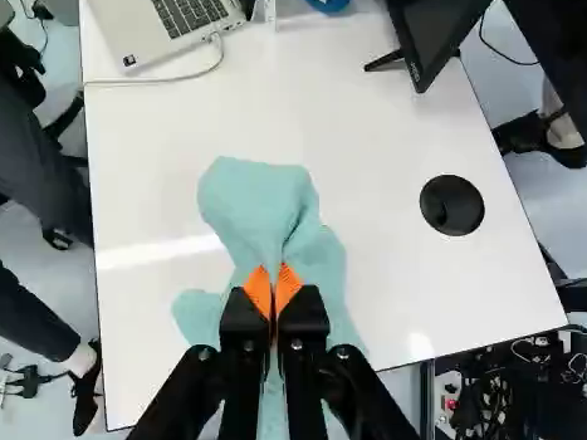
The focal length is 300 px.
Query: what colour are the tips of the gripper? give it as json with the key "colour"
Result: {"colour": "orange"}
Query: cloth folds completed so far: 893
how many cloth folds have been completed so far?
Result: 893 cloth folds have been completed so far.
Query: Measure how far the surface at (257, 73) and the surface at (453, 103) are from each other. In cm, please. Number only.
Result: 30.8
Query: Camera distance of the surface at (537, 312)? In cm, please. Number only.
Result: 41.1
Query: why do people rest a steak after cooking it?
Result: resting lets the juices settle back into the meat so less runs out when you cut it.
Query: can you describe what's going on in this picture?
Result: a gripper with orange fingertips is pinching a light teal cloth over a white table. there's a laptop and a black screen or stand-like device at the far end of the table, plus a round black hole in the tabletop. people's legs and feet are visible around the table, and there's a bunch of cables and parts in the bottom right corner.
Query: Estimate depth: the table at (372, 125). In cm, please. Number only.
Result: 46.5
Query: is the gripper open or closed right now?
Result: closed, pinching some fabric
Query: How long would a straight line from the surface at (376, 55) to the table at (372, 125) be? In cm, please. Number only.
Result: 12.5
